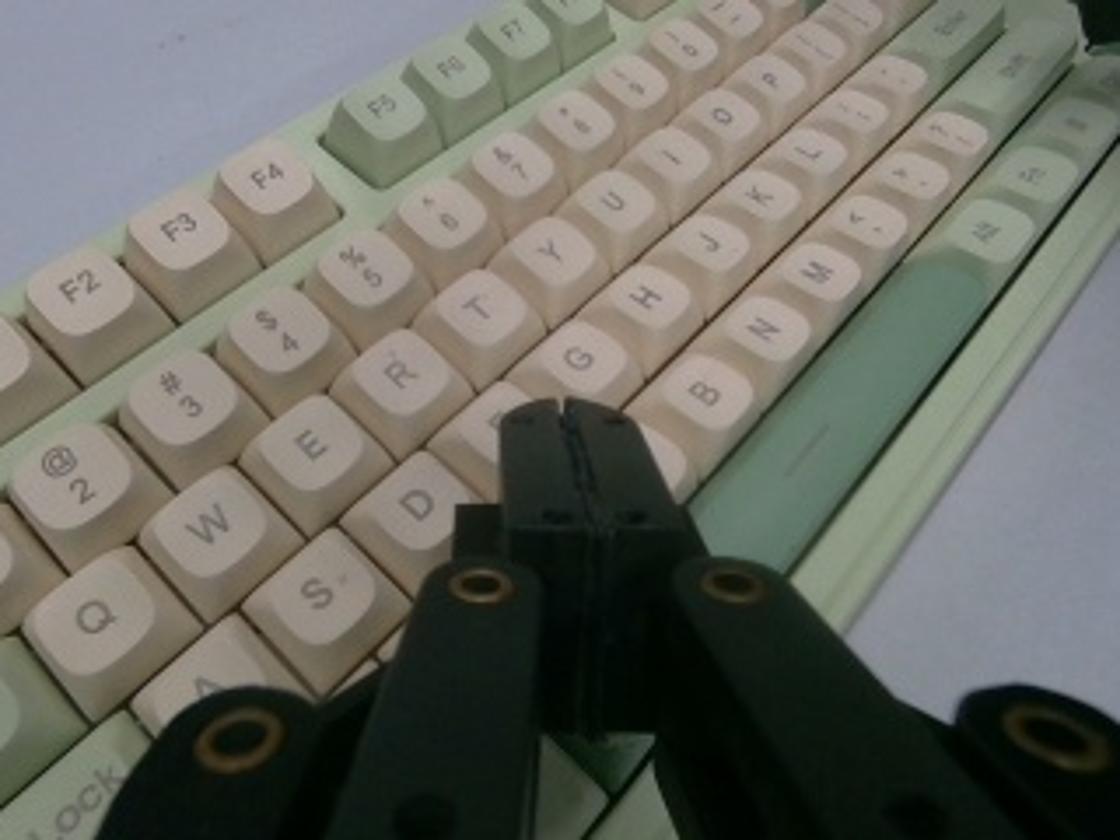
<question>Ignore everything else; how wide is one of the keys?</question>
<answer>I'd estimate 0.017 m.</answer>
